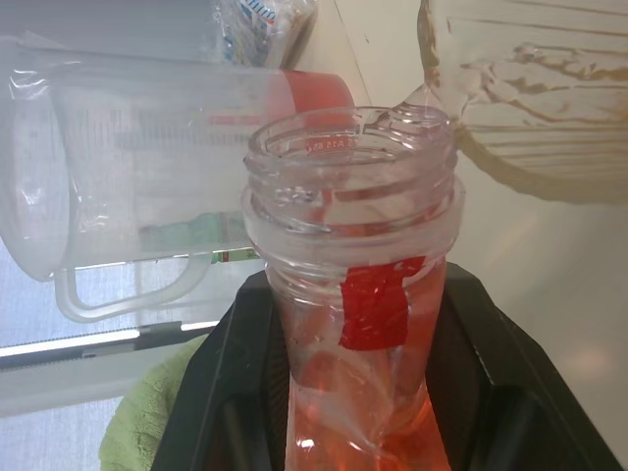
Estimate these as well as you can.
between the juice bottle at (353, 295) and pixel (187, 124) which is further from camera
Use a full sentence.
When the juice bottle at (353, 295) and pixel (187, 124) are compared by camera distance, the farther is pixel (187, 124).
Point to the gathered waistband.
I can't spot any gathered waistband.
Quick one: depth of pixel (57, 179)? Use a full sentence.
Pixel (57, 179) is at a depth of 25.8 cm.
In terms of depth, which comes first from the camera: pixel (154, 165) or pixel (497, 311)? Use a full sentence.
Between pixel (497, 311) and pixel (154, 165), the nearer to the camera turns out to be pixel (497, 311).
